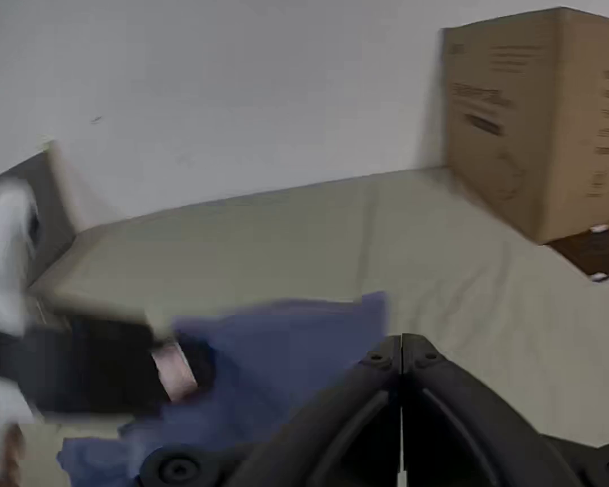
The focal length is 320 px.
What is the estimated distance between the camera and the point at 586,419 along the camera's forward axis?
246 mm

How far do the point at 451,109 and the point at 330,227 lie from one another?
1.891 ft

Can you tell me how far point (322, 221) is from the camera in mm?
852

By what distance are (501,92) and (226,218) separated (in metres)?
0.843

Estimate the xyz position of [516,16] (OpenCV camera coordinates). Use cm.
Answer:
(40.8, -47.3, 44.3)

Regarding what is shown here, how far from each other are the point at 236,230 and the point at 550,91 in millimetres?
825

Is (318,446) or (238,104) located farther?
(238,104)

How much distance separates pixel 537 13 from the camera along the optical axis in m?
0.376

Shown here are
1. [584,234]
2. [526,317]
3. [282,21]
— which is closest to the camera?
[526,317]

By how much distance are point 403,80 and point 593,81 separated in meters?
0.658

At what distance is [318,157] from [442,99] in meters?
0.483

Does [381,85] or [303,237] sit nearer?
[303,237]

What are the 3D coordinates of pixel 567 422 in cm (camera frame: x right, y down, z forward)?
(28.9, 23.2, 25.7)

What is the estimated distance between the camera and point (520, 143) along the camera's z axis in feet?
1.823

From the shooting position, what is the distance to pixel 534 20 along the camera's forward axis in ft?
1.285

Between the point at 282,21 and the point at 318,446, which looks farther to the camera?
the point at 282,21

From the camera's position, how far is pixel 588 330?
0.345 metres

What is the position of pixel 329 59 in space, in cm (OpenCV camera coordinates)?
(5.2, -58.1, 91.7)

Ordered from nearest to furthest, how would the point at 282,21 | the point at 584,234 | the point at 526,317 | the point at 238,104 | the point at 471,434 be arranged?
the point at 471,434 < the point at 526,317 < the point at 584,234 < the point at 282,21 < the point at 238,104

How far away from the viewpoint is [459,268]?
0.561 meters

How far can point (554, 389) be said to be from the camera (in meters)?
0.299

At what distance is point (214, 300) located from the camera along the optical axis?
0.640 metres

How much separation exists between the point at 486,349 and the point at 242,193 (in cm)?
95.4
